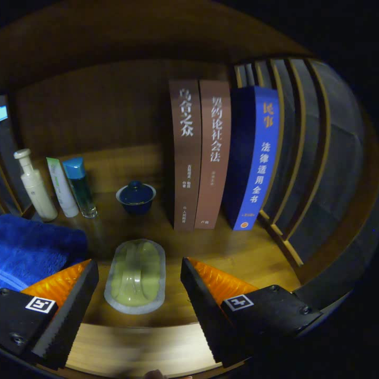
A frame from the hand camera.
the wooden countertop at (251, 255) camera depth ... 249 mm
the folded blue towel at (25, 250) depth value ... 134 mm
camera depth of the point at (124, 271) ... 158 mm
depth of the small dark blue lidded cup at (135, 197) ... 294 mm
